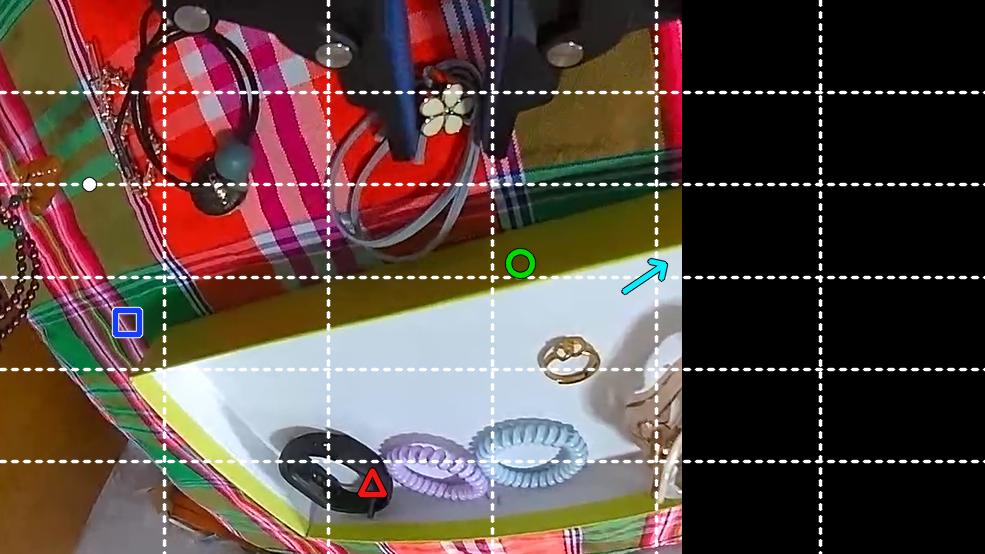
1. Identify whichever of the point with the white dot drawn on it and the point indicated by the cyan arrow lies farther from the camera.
The point with the white dot drawn on it, I'd say.
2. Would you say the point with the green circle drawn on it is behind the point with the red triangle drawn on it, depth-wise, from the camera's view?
no
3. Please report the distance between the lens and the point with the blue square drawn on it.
22.6 centimeters, roughly.
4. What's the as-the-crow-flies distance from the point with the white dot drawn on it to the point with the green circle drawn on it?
Approximately 17.5 centimeters.
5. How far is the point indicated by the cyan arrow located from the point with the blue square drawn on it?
About 24.0 centimeters.
